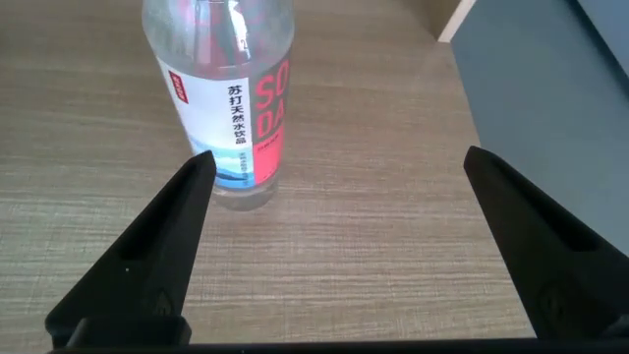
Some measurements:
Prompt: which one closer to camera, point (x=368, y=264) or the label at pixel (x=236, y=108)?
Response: That's the label at pixel (x=236, y=108).

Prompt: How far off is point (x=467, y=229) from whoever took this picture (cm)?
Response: 25.6 cm from the camera.

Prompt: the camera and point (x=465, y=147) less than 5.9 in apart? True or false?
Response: false

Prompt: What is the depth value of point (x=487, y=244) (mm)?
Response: The camera is 252 mm from point (x=487, y=244).

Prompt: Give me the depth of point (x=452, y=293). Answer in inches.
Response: The camera is 9.1 in from point (x=452, y=293).

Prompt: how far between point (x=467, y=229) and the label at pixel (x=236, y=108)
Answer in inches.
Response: Somewhere around 8.4 in.

